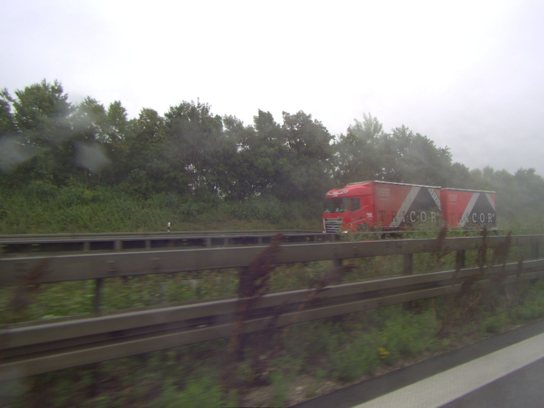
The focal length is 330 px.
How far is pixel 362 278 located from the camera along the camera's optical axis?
155 inches

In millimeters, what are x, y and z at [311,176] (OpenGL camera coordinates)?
(4240, 2780, -36059)

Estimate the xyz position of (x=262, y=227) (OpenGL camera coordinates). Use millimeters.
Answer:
(-896, -2054, -29856)

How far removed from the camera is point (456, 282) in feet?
15.5

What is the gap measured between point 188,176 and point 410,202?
1875cm

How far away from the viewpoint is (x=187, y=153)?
33.0 meters

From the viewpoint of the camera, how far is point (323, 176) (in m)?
38.7

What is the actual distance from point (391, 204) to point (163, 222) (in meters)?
17.0

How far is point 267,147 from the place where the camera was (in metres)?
34.8

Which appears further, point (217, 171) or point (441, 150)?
point (441, 150)

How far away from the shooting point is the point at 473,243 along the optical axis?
541cm

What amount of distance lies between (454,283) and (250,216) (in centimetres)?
2688

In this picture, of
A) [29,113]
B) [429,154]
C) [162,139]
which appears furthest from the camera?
[429,154]

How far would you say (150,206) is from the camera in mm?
26187

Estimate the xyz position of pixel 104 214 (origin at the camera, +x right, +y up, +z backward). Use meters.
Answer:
(-12.00, -0.69, -23.51)

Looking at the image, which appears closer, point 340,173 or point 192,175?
point 192,175

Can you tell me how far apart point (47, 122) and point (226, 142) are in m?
14.5

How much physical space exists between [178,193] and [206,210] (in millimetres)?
2904

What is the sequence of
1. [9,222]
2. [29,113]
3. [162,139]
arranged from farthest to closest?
[162,139], [29,113], [9,222]

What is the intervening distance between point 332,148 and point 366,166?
5233 millimetres

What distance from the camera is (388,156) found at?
47.5 metres

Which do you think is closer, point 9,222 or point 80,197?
point 9,222

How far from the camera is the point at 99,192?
2483cm
